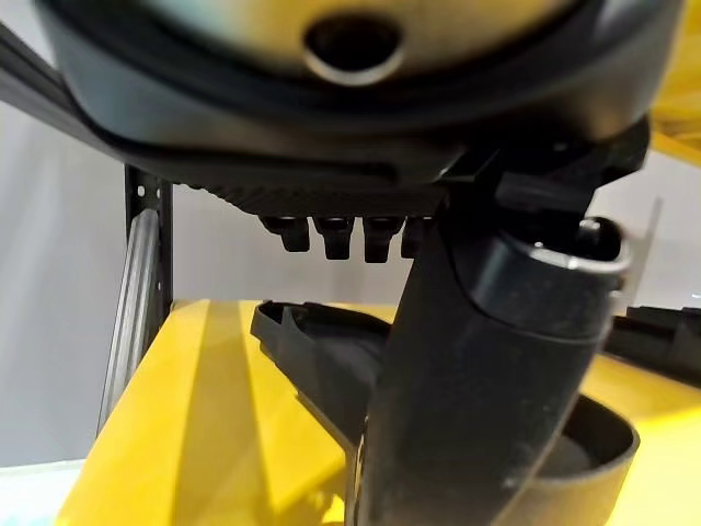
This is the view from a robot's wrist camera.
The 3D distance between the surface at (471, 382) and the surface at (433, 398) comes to 0.9 cm.
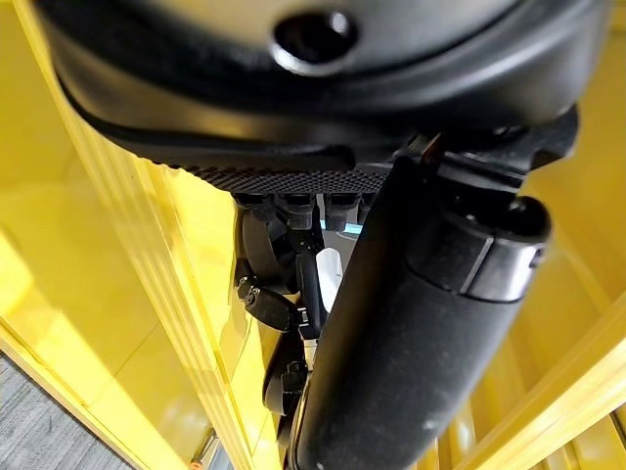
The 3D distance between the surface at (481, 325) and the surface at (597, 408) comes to 29.0 cm.
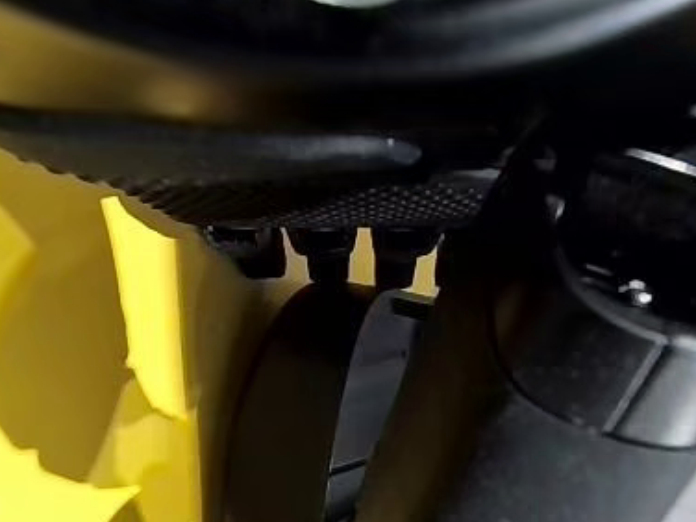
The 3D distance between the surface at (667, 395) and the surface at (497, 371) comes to 1.9 cm.
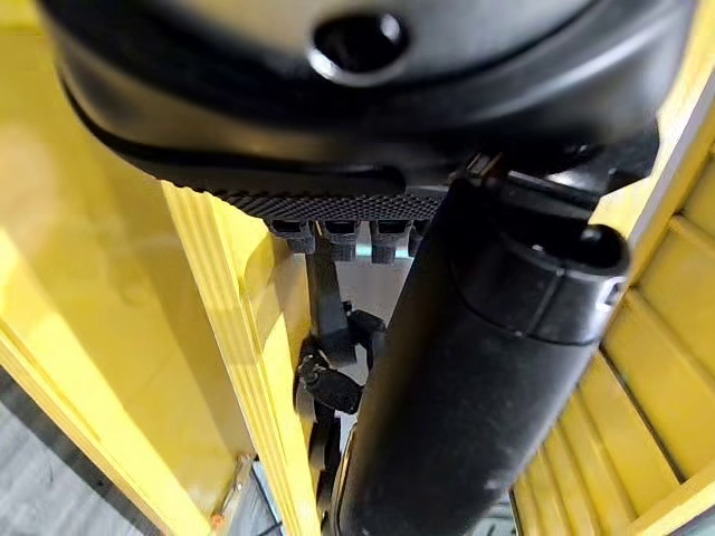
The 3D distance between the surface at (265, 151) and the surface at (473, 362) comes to 5.4 cm.
